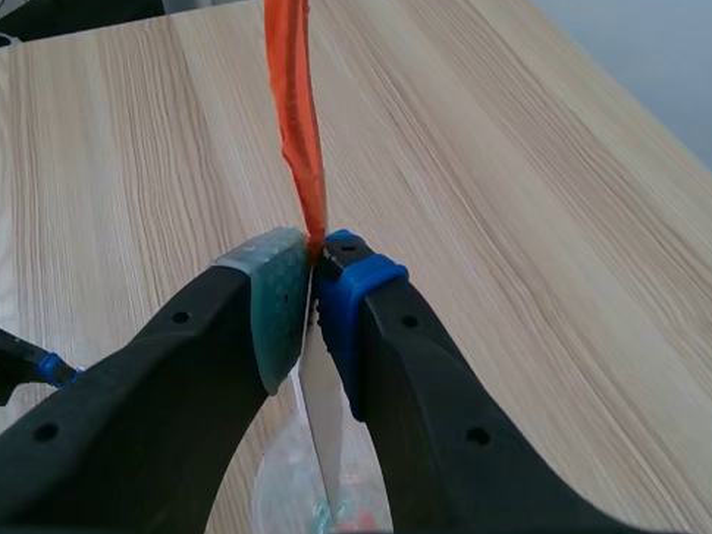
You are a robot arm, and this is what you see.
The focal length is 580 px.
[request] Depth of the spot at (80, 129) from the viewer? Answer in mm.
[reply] 519 mm
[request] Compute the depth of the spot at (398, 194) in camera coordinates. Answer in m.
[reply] 0.474 m
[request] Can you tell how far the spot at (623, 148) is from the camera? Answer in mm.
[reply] 507 mm
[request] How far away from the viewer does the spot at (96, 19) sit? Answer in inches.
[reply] 42.3 in
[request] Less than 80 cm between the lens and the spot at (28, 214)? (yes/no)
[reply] yes
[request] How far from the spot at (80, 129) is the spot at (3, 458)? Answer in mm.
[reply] 526 mm
